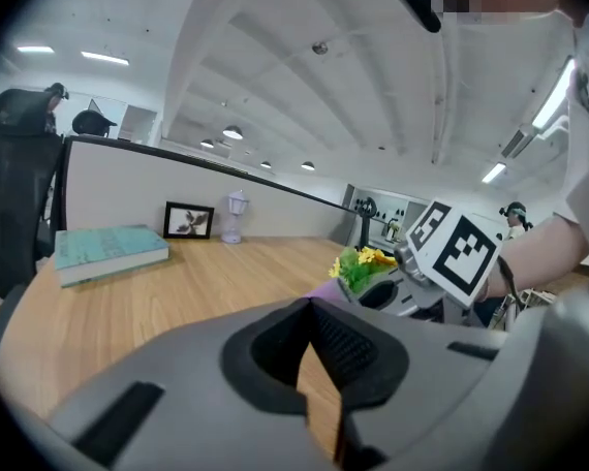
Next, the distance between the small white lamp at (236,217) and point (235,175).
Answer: Around 6.1 inches.
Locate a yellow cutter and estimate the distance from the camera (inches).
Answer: The camera can't see the yellow cutter from here.
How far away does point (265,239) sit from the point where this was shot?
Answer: Around 27.3 inches.
